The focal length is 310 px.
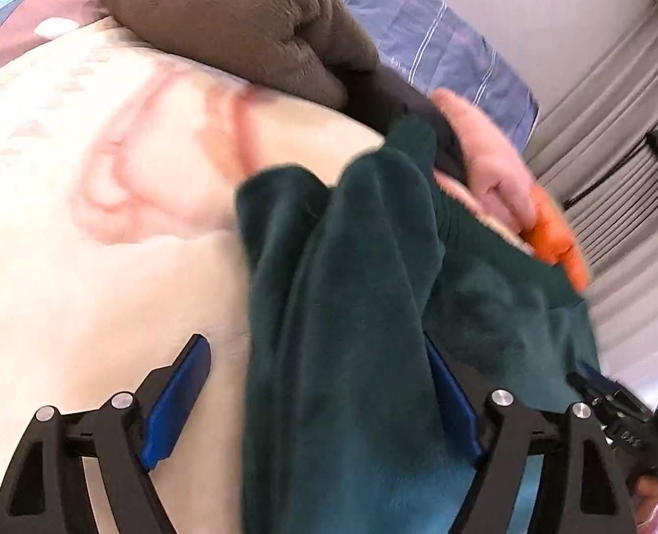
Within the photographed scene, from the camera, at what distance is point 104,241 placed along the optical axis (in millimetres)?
108

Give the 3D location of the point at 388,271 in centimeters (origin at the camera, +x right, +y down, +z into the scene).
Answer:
(1.9, 0.1, 9.9)

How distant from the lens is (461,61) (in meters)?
0.861

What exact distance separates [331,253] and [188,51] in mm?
278

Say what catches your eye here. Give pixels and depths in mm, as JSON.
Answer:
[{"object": "sweater", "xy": [368, 281], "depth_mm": 97}]

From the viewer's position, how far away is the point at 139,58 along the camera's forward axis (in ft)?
0.644

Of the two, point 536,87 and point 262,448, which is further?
point 536,87

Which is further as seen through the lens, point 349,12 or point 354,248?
point 349,12

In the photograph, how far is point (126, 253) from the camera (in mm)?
111

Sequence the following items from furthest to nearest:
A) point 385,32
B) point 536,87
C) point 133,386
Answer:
1. point 536,87
2. point 385,32
3. point 133,386

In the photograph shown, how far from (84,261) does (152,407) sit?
7.6 centimetres

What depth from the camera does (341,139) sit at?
265 mm

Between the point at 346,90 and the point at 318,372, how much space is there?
40.1cm

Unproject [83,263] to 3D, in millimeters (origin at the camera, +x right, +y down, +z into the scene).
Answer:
(-102, -1, 99)

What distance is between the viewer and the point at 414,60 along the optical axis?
0.816m

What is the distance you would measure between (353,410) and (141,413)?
0.059 metres

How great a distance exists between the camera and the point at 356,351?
88mm

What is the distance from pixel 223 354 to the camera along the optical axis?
11.2 centimetres
